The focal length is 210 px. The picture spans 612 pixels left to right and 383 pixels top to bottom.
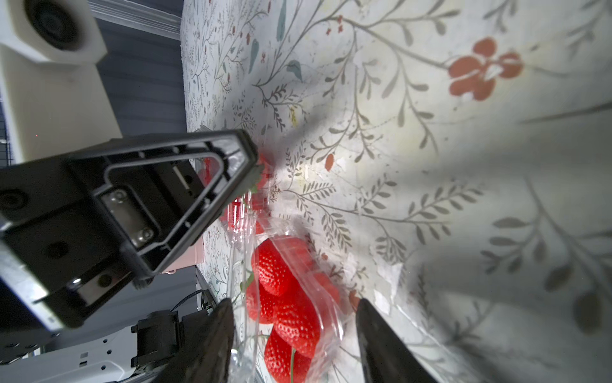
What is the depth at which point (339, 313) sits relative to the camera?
0.134 meters

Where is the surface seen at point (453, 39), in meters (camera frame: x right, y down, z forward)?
(0.058, -0.051, 0.078)

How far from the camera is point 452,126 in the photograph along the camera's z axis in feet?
0.264

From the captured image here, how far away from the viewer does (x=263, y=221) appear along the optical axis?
196 mm

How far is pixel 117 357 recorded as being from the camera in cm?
33.4

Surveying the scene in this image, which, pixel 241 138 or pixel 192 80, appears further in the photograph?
pixel 192 80

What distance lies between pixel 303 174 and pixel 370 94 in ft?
0.237

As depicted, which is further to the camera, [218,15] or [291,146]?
[218,15]

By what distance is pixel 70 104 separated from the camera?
106 mm

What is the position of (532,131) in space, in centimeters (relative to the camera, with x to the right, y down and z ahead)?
(7.0, -1.5, 6.4)

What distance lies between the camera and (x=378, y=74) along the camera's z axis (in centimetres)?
10.6

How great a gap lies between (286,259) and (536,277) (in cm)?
11.1

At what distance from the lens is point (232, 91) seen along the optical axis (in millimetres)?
289

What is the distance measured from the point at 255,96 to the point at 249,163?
0.162 m

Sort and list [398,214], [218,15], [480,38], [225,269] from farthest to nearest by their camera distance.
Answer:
[225,269]
[218,15]
[398,214]
[480,38]

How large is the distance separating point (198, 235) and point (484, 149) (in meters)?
0.123

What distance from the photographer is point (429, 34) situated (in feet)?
0.280
